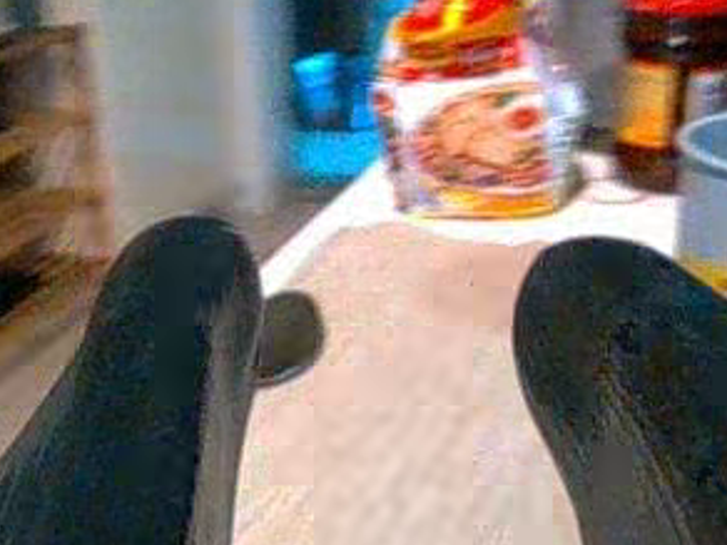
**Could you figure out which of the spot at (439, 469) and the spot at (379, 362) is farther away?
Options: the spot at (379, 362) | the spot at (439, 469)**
the spot at (379, 362)

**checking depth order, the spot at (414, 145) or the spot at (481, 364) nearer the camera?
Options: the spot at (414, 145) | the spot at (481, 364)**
the spot at (481, 364)

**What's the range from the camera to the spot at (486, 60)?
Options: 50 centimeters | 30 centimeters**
50 centimeters

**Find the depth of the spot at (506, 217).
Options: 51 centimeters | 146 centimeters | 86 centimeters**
51 centimeters

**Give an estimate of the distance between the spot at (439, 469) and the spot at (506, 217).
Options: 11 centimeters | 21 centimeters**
21 centimeters

